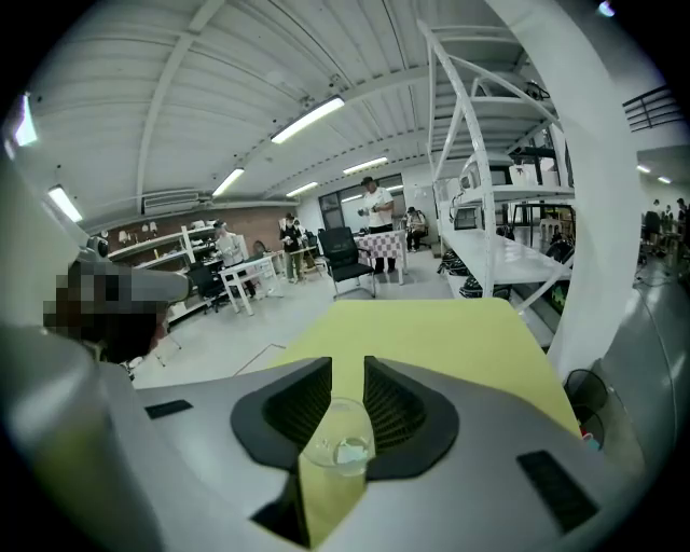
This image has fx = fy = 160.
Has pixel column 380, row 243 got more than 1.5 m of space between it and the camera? yes
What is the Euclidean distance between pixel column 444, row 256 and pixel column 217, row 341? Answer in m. 3.25 m
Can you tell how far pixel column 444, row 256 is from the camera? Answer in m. 2.08 m
